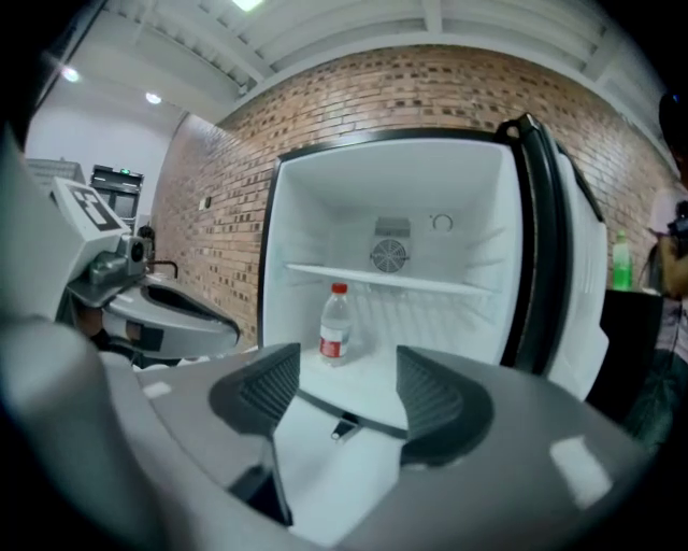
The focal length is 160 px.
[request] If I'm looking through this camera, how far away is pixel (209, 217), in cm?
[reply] 111.6
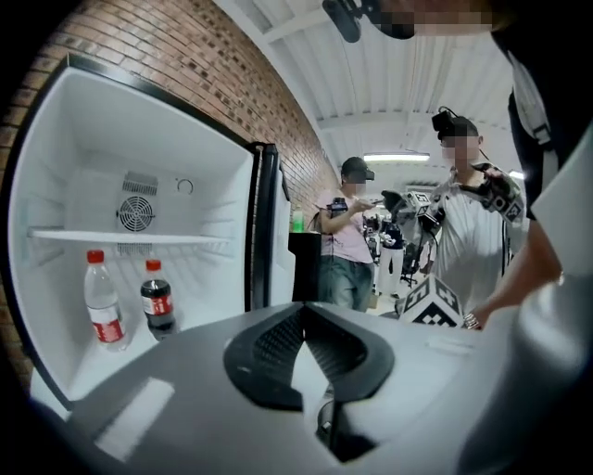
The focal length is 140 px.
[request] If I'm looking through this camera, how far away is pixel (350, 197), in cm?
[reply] 103.1
